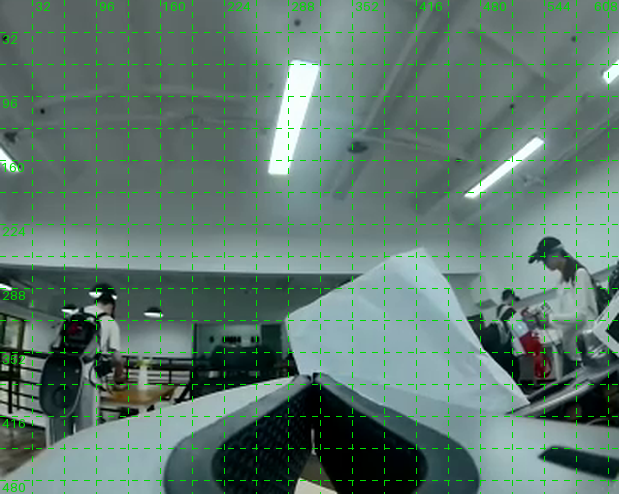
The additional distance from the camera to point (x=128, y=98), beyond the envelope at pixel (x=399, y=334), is 2.08 m.
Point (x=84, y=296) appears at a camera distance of 5.21 m.
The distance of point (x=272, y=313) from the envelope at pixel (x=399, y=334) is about 5.60 m.
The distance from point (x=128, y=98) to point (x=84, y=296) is 5.48 m.
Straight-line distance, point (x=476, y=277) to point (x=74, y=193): 6.89 m.
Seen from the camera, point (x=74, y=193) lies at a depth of 3.00 m.
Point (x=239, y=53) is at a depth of 2.12 m.
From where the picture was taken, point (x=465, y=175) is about 3.46 m away.
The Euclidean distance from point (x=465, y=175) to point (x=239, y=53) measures 3.37 m.
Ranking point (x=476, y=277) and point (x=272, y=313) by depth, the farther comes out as point (x=272, y=313).
